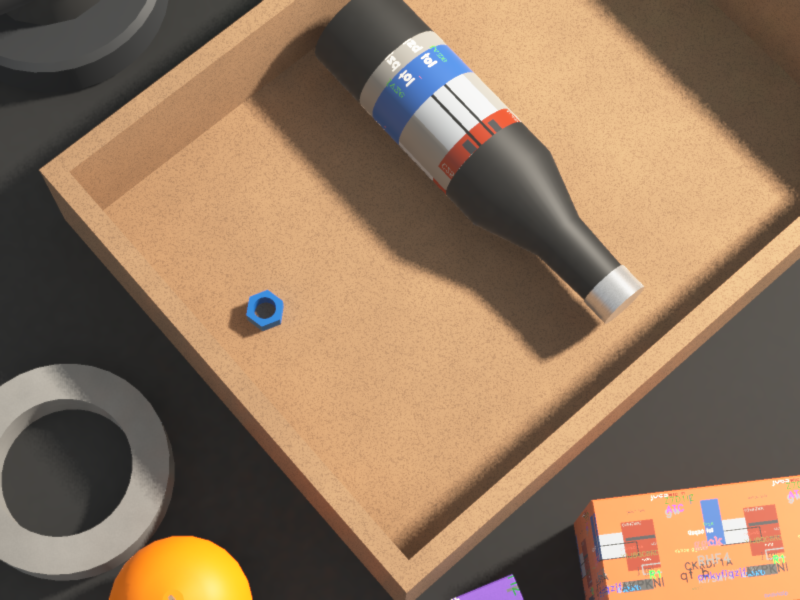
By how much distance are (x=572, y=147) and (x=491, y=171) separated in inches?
3.48

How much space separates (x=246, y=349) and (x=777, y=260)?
0.979 ft

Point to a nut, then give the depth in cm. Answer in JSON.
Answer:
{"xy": [257, 301], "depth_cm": 88.2}

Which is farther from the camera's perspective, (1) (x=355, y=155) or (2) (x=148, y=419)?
(1) (x=355, y=155)

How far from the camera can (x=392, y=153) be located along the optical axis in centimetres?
92.0

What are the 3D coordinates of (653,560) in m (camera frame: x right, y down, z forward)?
(0.128, 0.132, 0.781)

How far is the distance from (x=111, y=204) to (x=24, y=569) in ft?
0.718

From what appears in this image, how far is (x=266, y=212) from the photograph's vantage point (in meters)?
0.907

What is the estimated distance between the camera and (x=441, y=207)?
910mm

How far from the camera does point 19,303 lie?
0.890 m

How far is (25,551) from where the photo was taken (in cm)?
82.3

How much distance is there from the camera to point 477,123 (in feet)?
2.827

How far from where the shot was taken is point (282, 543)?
851mm

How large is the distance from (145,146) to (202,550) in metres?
0.236

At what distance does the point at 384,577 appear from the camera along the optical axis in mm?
806

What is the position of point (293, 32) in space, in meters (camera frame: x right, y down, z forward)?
(-0.062, -0.156, 0.901)
